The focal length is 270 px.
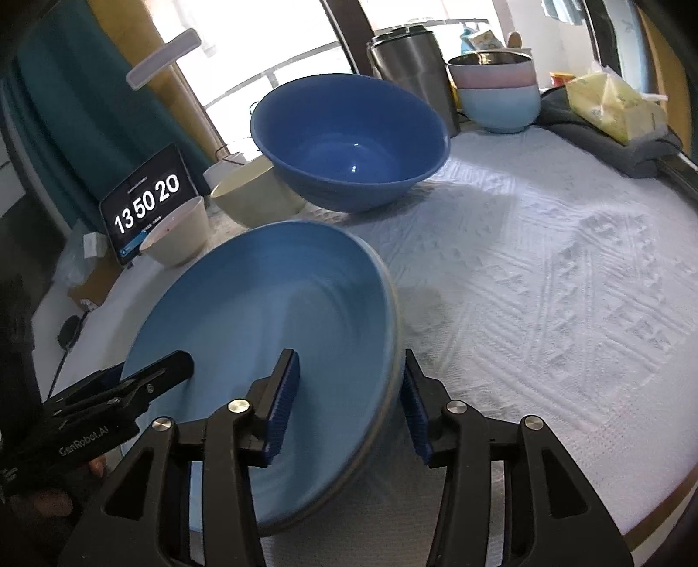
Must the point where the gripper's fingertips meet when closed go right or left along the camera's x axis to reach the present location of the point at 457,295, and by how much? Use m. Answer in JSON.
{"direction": "right", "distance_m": 0.060}

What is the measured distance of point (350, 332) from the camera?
0.129 meters

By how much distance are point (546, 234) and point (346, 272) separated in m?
0.133

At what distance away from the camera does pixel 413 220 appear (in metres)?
0.199

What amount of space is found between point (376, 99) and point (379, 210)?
119 mm

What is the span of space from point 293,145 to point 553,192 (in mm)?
232

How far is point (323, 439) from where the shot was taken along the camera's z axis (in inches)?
3.77

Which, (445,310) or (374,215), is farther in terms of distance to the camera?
(374,215)

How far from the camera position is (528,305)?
11.5cm

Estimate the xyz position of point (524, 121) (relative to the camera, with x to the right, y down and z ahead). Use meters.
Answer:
(0.215, -0.197, 0.224)

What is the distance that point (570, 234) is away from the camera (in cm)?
12.6

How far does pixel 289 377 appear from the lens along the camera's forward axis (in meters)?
0.098

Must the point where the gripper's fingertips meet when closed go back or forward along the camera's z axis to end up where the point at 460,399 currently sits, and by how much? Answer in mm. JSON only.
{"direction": "back", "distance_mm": 29}

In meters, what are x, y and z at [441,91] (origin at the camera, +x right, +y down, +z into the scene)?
(0.117, -0.237, 0.251)

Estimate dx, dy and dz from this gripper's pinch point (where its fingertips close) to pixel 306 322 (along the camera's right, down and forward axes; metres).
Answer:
(-0.023, -0.016, 0.020)

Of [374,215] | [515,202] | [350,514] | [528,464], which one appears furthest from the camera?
[374,215]

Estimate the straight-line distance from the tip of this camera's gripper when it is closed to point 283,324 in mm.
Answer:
47

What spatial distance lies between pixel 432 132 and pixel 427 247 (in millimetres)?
113

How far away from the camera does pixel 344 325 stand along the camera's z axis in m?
0.134

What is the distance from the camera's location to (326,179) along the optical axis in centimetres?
15.2

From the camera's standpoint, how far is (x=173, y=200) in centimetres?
43.6

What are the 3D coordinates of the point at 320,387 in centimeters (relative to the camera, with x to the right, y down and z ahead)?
(-1.2, 4.8, 12.0)

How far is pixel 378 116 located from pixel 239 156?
0.298 metres

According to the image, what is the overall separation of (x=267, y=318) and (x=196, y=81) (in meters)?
2.196

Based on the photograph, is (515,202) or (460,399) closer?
(460,399)

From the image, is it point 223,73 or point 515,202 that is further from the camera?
point 223,73

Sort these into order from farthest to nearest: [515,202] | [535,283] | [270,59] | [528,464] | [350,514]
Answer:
1. [270,59]
2. [515,202]
3. [535,283]
4. [350,514]
5. [528,464]
